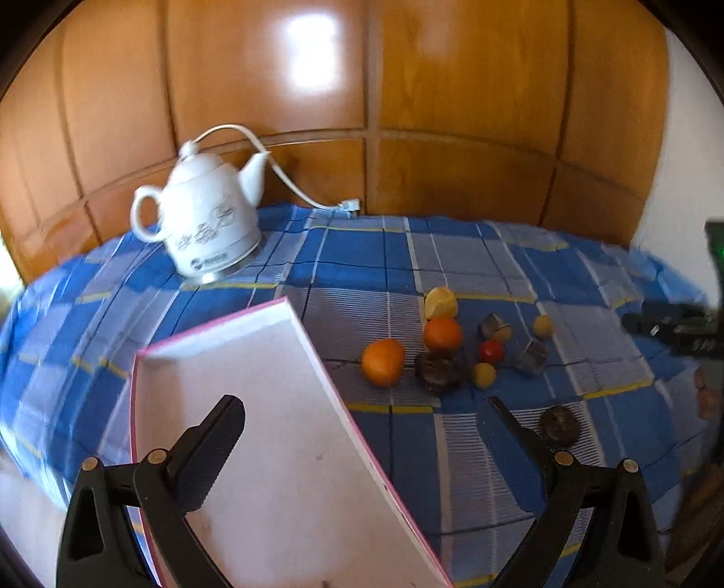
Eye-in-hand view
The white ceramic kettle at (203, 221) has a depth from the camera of 30.7 cm.
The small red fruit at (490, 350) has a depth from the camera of 25.5 cm.
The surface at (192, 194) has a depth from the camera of 28.8 cm.
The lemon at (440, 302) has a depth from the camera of 29.4 cm.
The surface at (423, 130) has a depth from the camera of 40.1 cm.
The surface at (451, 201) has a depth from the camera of 49.5 cm.
